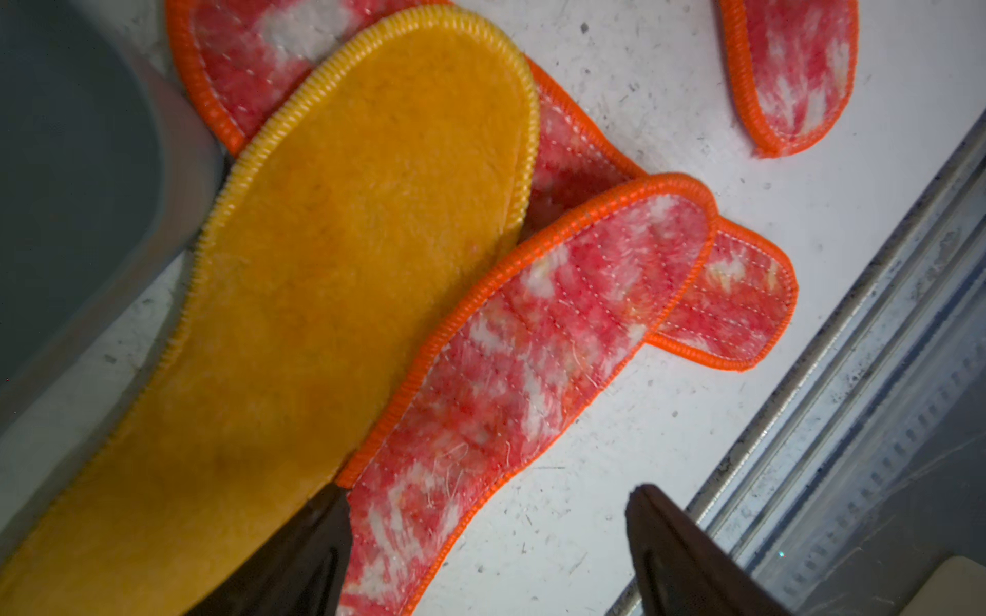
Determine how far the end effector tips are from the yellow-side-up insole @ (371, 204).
87 mm
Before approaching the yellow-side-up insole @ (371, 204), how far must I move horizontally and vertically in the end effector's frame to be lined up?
36 mm left, 67 mm up
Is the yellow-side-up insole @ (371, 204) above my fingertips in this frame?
yes
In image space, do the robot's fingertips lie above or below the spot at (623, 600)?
above
